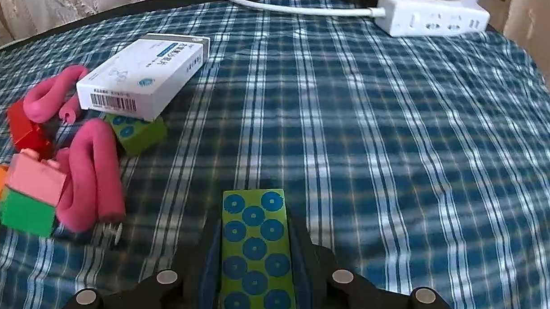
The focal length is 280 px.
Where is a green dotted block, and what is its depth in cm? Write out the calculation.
Location: (136, 129)
Edge pixels: (133, 156), (135, 118)
Size in pixels = √((135 - 133)² + (156 - 118)²) = 38 px
Real size ≈ 2.3 cm
Depth = focal length · real size / size in pixels = 280 · 2.3 / 38 = 16.9 cm
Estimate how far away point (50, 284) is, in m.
0.108
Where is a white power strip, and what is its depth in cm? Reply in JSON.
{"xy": [430, 18], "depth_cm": 23.8}
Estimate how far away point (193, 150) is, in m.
0.164
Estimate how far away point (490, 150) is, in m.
0.149
